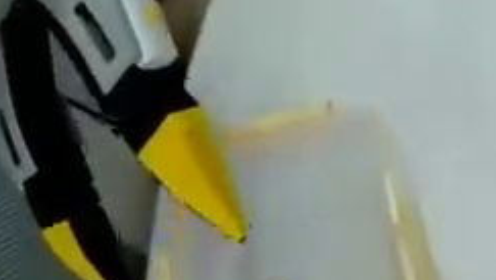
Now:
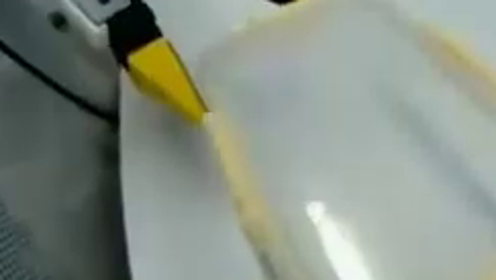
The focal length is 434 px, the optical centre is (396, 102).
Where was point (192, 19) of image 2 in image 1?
[262, 33]
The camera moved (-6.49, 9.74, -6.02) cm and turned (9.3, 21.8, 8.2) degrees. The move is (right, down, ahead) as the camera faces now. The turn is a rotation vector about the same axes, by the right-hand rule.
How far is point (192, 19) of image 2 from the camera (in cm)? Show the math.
Same point in image 1: (262, 33)
Lens distortion: too large to triangulate
Depth: about 36.1 cm
